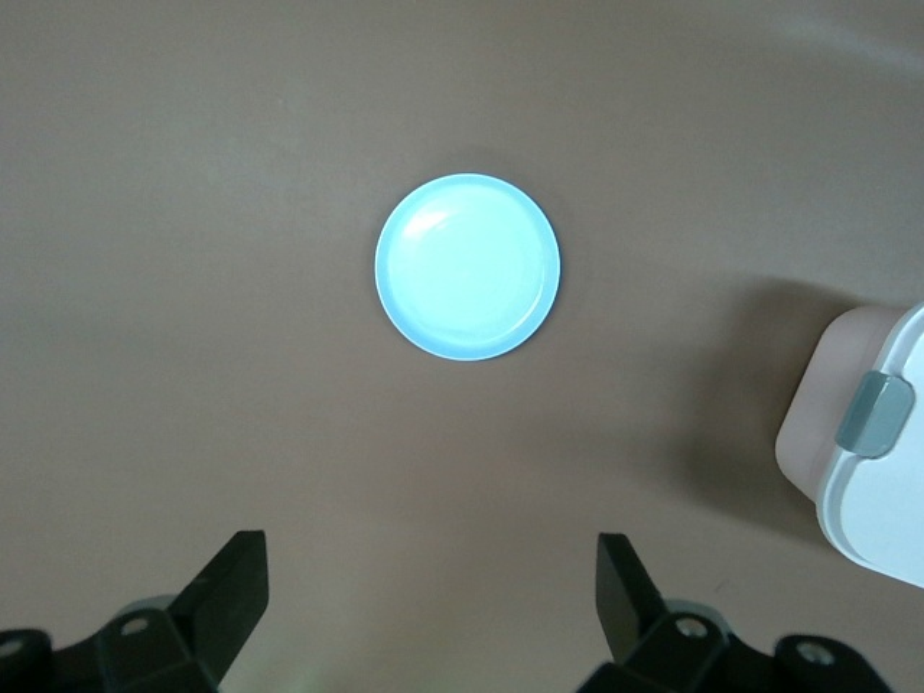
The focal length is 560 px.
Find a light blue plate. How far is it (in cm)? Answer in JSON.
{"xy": [467, 253], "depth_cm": 57.1}
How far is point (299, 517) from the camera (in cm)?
63.4
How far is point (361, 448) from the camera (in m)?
0.62
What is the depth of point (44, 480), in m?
0.64
